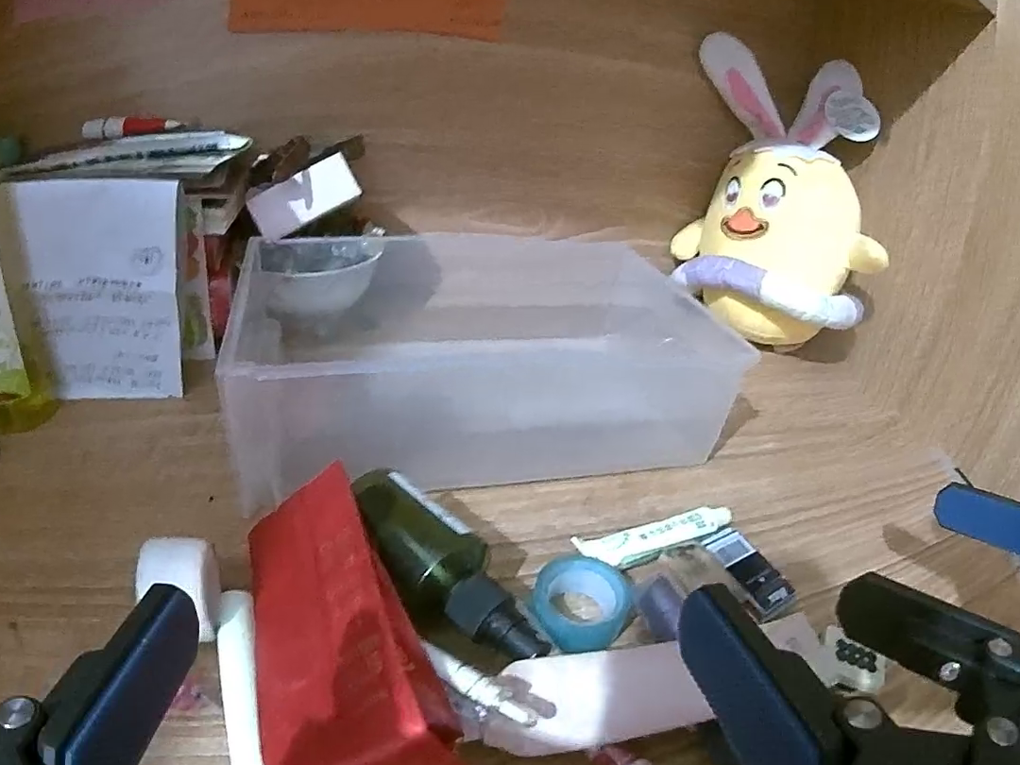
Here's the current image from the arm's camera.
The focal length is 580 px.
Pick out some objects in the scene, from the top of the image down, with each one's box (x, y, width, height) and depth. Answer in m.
1. yellow plush toy: [671, 32, 218, 317]; 0.378 m
2. clear plastic bin: [216, 234, 541, 280]; 0.229 m
3. gray bowl: [262, 238, 120, 82]; 0.358 m
4. dark green bottle: [352, 470, 199, 189]; 0.195 m
5. toothpaste tube: [570, 506, 161, 63]; 0.240 m
6. white tape roll: [135, 537, 86, 106]; 0.183 m
7. blue tape roll: [531, 554, 103, 99]; 0.223 m
8. white tube: [483, 614, 341, 142]; 0.165 m
9. white tube: [423, 641, 114, 85]; 0.157 m

